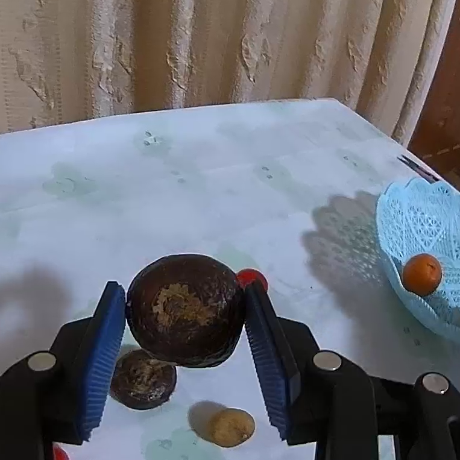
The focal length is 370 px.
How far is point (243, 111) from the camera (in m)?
0.52
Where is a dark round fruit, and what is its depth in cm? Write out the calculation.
Location: (186, 302)
Opposite edges: (185, 254), (185, 366)
Apparent size = 366 − 254 = 112 px
Physical size ≈ 3.8 cm
Depth = focal length × physical size ÷ apparent size = 370 × 3.8 ÷ 112 = 12.6 cm
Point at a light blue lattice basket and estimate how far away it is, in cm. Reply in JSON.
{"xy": [441, 220], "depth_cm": 34.3}
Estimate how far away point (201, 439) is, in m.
0.19
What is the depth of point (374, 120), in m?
0.96
